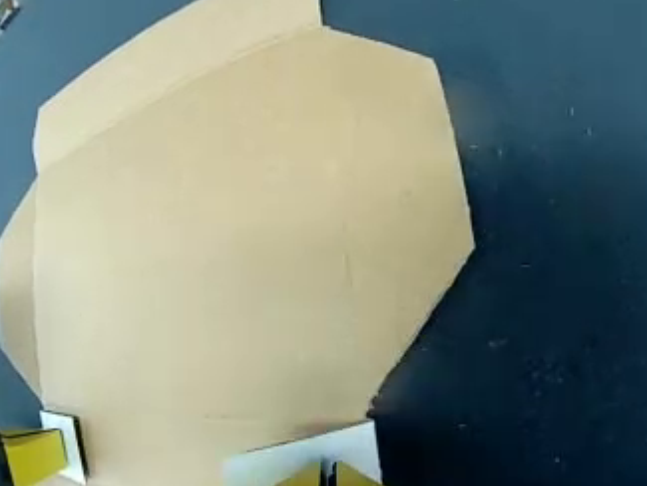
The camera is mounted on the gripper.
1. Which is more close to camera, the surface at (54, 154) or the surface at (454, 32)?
the surface at (454, 32)
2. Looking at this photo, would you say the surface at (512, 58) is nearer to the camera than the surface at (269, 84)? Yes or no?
yes
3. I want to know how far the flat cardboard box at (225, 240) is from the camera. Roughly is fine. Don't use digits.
fourteen centimetres
